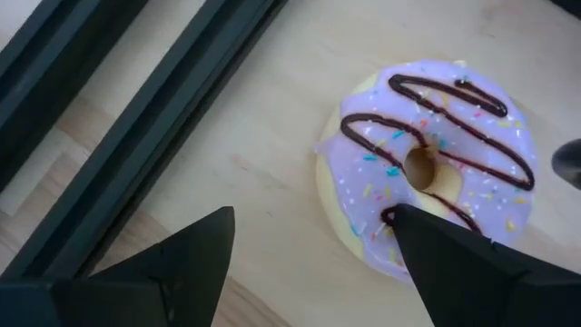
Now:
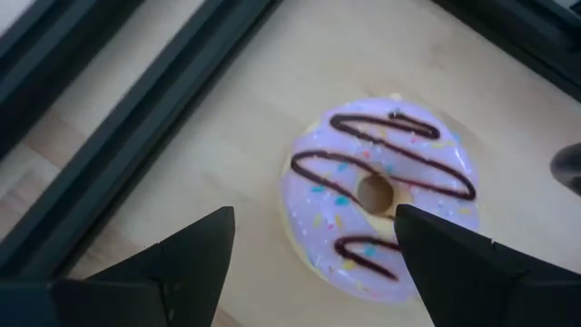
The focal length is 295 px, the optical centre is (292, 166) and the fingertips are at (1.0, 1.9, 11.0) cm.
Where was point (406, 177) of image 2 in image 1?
[459, 154]
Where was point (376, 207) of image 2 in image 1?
[418, 183]
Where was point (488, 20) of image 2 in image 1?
out of view
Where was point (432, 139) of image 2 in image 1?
[499, 116]
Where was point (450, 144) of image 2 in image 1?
[516, 125]
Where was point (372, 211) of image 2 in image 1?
[416, 187]
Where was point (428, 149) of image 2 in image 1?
[491, 126]
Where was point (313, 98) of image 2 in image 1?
[347, 70]
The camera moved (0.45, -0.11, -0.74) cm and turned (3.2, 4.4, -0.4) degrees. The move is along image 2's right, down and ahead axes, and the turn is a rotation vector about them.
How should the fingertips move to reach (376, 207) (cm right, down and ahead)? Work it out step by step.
Match in image 1: (418, 183)
Lens distortion: small
Corrected for the turn = (418, 183) rotated by (-3.2, -4.4, 0.4) degrees = (392, 200)
Disparity in x = 392 - 376 = 16 px
Pixels from centre = 392 - 292 = 100 px
Depth = (focal length × move right - pixels from centre × move ahead) / disparity = (295 × 0.45 - 100 × (-0.74)) / 16 = (132.75 - (-74)) / 16 = 206.75 / 16 = 12.9 cm
Right of the camera = (x - centre x) × depth / focal length = (376 - 292) × 12.9 / 295 = 3.7 cm
Down from the camera = (y - centre y) × depth / focal length = (207 - 166) × 12.9 / 295 = 1.8 cm
Offset = (right, down, depth) - fingertips = (3.7, 1.8, 12.9) - (1.0, 1.9, 11.0) = (2.7, -0.1, 1.9) cm
Would the fingertips close on that exact spot? no
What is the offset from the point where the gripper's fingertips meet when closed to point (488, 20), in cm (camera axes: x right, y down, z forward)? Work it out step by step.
Match in image 1: out of view, so can't triangulate
Depth ≈ 15.6 cm
Right of the camera ≈ 10.5 cm
Down from the camera ≈ -7.8 cm
Offset = (right, down, depth) - fingertips = (10.5, -7.8, 15.6) - (1.0, 1.9, 11.0) = (9.5, -9.7, 4.6) cm
Would the fingertips close on that exact spot? no
